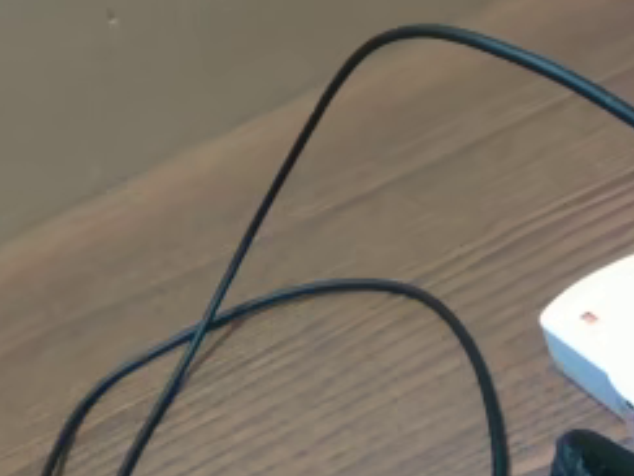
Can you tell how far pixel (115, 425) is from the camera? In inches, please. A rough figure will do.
16 inches.
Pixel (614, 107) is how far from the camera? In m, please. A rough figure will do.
I'd estimate 0.25 metres.
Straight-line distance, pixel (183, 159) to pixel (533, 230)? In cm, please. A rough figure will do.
I'd say 29 centimetres.
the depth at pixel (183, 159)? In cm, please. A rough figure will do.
The depth is 62 centimetres.
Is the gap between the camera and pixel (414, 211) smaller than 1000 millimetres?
yes
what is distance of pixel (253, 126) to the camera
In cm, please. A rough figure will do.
It's about 63 centimetres away.
